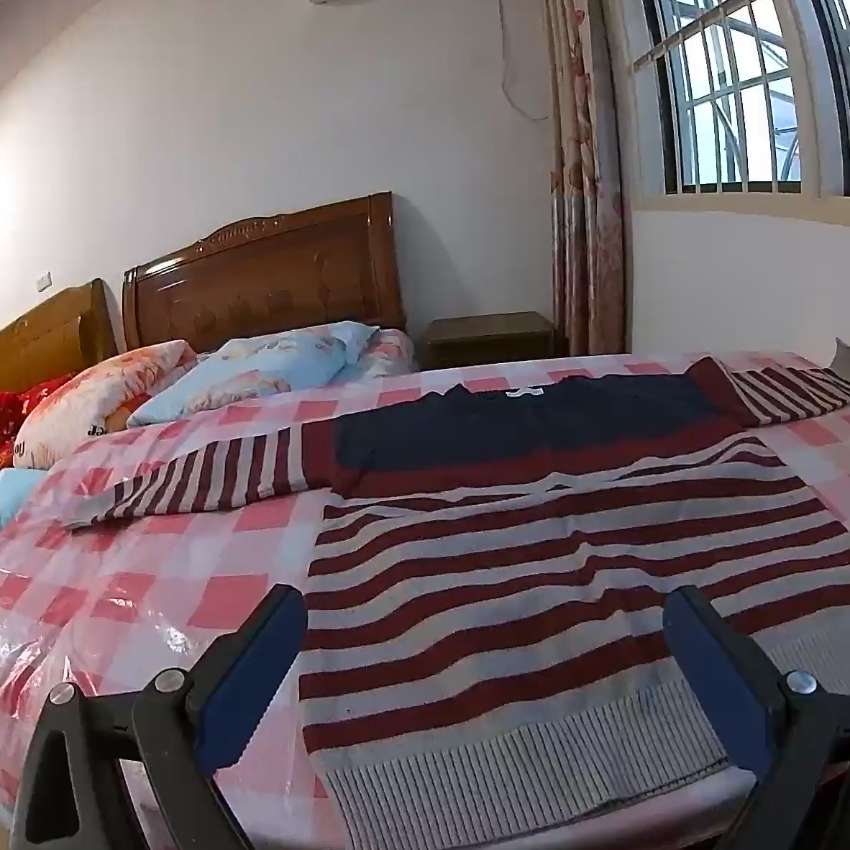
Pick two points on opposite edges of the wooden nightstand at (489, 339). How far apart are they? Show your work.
Physical size: about 47.9 cm
Edges: (425, 345), (554, 333)
Size in pixels = sqrt((554 - 425)^2 + (345 - 333)^2) = 130 px
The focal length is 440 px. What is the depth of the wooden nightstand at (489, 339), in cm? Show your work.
Distance = focal length * physical size / size in pixels = 440 * 47.9 / 130 = 162.1 cm
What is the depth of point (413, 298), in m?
1.781
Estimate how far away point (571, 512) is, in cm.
28.7
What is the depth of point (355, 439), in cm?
42.9
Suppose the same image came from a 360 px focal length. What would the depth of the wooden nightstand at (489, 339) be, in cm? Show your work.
Distance = focal length * physical size / size in pixels = 360 * 47.9 / 130 = 132.6 cm
